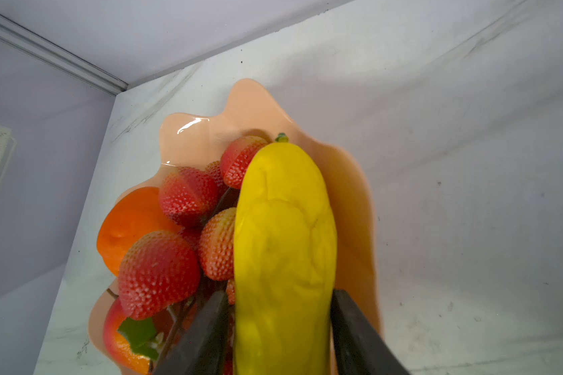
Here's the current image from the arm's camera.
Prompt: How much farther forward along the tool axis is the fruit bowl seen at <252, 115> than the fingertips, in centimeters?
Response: 9.9 centimeters

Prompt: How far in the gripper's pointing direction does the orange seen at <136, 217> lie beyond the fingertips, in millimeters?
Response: 75 millimeters

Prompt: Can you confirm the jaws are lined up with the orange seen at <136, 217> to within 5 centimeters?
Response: nope

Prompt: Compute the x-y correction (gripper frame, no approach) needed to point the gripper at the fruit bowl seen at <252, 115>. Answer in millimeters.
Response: left: 15 millimeters and up: 50 millimeters

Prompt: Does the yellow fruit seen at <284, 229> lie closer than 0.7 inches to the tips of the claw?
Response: nope

